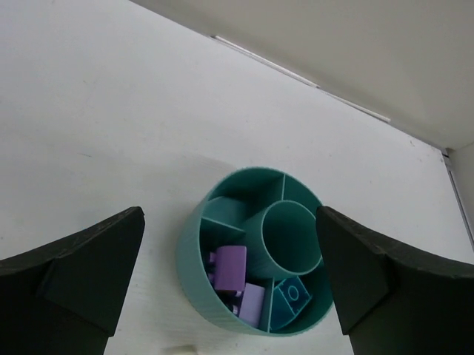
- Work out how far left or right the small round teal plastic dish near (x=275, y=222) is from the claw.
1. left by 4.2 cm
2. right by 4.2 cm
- 2. right by 4.2 cm
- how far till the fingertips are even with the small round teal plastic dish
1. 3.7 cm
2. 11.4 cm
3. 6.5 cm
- 3. 6.5 cm
